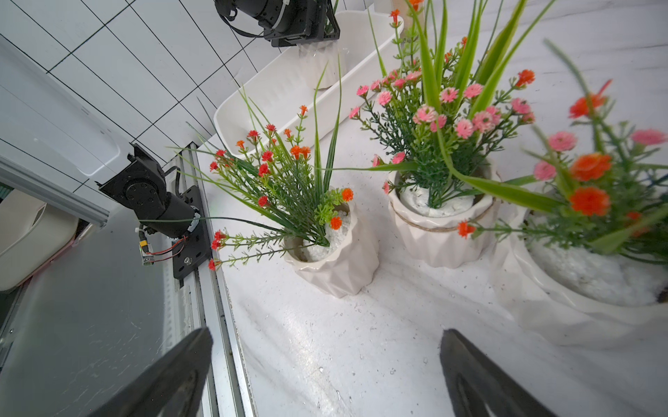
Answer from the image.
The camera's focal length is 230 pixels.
Right now, the pot @ (339,274) is 4.7 inches from the gripper tips.
From the hand camera's perspective, the potted gypsophila @ (430,116) is offset from the gripper centerline by 2.9 inches up.
Looking down the gripper's axis, the fingertips are behind the potted gypsophila @ (430,116) by 3.0 inches.
The sideways correction needed to align the end effector with the potted gypsophila @ (430,116) is 2.3 inches right.
